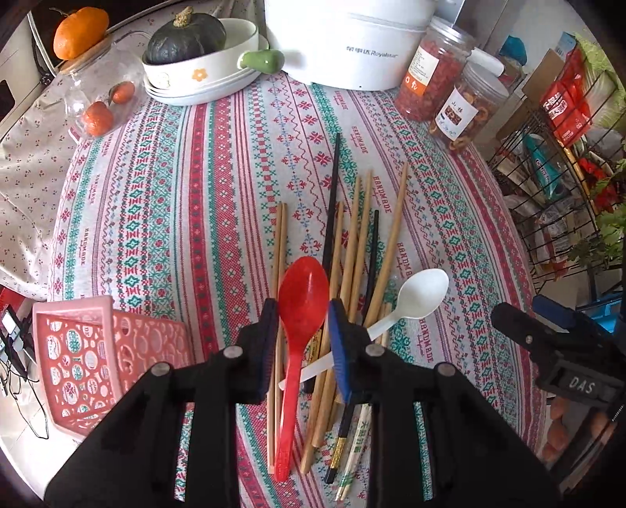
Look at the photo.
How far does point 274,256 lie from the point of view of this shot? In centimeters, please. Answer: Roughly 18.8 cm.
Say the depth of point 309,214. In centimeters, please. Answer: I'd estimate 20.5 cm.
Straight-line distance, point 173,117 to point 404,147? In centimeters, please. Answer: ~27.7 cm
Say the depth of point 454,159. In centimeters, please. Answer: The camera is 24.8 cm from point 454,159.
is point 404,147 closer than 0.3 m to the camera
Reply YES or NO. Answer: YES.
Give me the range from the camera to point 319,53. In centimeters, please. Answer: 20.8 cm from the camera.
